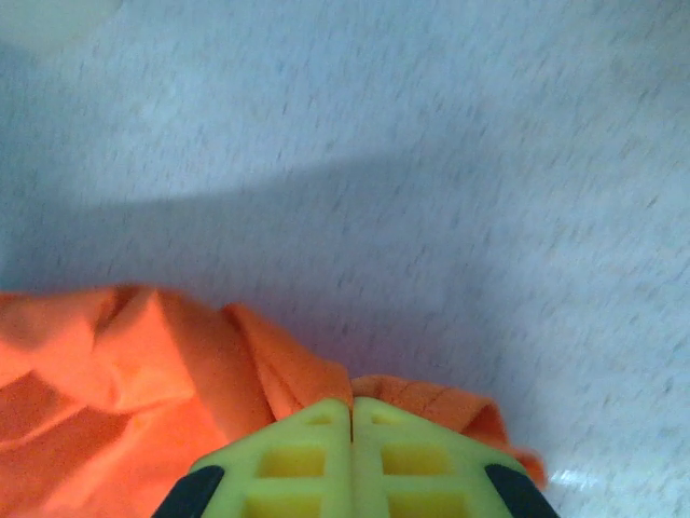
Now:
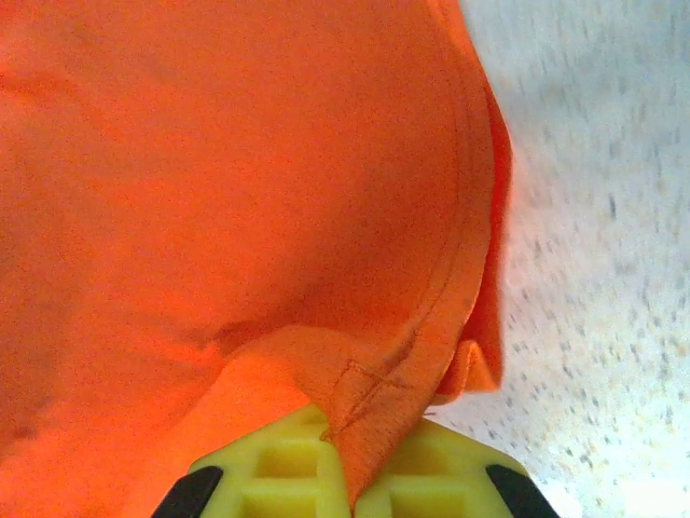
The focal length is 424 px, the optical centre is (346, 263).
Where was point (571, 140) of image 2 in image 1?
[650, 329]
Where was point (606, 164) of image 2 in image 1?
[670, 354]
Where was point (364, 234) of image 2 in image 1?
[476, 353]
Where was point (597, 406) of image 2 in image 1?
out of view
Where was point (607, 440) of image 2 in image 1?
out of view
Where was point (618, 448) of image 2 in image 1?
out of view
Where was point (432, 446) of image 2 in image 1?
on the gripper
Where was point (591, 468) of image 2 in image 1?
out of view
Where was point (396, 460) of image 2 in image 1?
on the gripper
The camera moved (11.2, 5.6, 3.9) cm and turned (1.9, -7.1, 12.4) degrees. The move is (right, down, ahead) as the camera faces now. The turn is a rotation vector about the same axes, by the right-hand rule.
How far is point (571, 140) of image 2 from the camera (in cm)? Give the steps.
Match in image 1: (650, 329)
Lens distortion: small
Corrected for the turn = (650, 329) rotated by (-1.9, 7.1, -12.4) degrees = (749, 271)
Parallax in x = 749 - 571 = 178 px
Pixels from centre = 749 - 346 = 403 px
Depth = (focal length * move right - pixels from centre * move ahead) / parallax = (424 * 11.2 - 403 * 3.9) / 178 = (4748.8 - 1571.7) / 178 = 3177.1 / 178 = 17.8 cm
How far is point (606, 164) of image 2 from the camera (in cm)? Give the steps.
Match in image 1: (670, 354)
Lens distortion: small
Corrected for the turn = (670, 354) rotated by (-1.9, 7.1, -12.4) degrees = (780, 293)
Parallax in x = 780 - 606 = 174 px
Pixels from centre = 780 - 346 = 434 px
Depth = (focal length * move right - pixels from centre * move ahead) / parallax = (424 * 11.2 - 434 * 3.9) / 174 = (4748.8 - 1692.6) / 174 = 3056.2 / 174 = 17.6 cm
